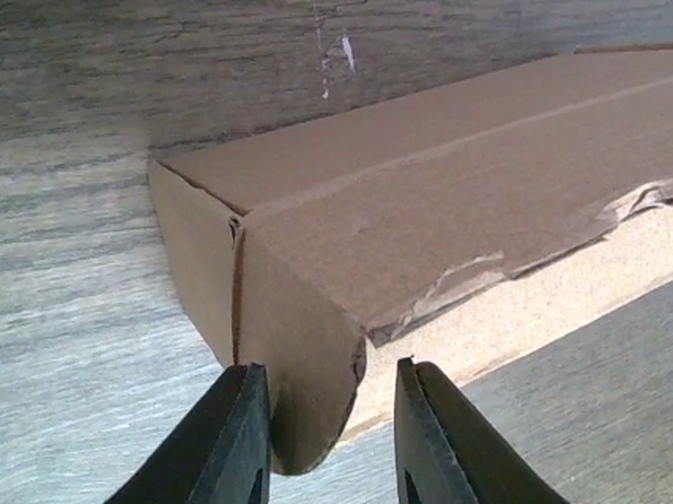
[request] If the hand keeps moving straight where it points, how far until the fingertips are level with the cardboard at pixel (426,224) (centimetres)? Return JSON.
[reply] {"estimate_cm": 1.0}
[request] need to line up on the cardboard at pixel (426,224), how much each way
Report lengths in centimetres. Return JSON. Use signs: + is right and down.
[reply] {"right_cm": 1.4, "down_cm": -2.5}
